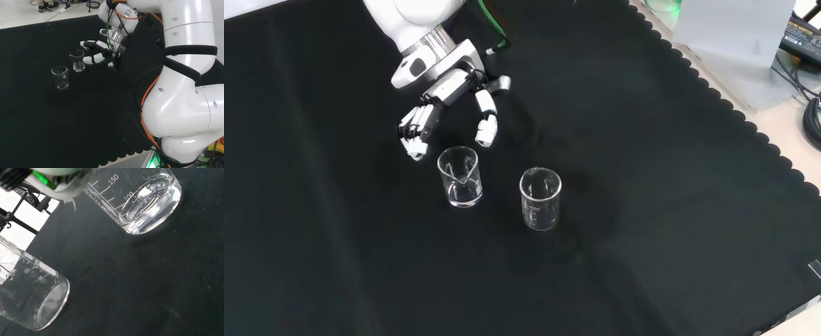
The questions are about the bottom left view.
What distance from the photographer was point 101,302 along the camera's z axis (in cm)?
17.3

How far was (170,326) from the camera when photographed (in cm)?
11.6

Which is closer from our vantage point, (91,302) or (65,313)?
(91,302)

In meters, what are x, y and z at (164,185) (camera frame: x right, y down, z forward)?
(0.041, -0.053, 0.170)

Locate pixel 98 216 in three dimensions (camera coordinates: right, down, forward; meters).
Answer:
(-0.021, -0.051, 0.307)

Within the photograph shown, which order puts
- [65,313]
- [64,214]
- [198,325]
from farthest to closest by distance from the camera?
[64,214], [65,313], [198,325]

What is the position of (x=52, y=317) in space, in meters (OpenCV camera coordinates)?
(-0.059, 0.063, 0.209)

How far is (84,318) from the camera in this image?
0.581 ft

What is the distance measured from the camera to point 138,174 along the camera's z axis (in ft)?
0.522

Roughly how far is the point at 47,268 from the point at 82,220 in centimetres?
14.7

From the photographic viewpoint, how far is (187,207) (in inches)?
6.67

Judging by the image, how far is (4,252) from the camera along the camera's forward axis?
0.624 feet

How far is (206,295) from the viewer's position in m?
0.112

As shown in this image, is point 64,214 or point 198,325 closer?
point 198,325

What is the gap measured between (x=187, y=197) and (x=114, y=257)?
0.083 metres

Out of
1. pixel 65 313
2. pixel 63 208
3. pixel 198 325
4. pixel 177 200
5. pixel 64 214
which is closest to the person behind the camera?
pixel 198 325

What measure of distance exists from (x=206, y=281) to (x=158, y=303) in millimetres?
31

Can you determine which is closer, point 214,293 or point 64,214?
point 214,293

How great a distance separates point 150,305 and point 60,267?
0.182 meters

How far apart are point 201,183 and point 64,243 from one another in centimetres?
23.4

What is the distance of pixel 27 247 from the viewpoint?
54.2 cm

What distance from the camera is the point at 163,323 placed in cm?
12.0

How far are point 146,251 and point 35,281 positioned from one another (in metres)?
0.109
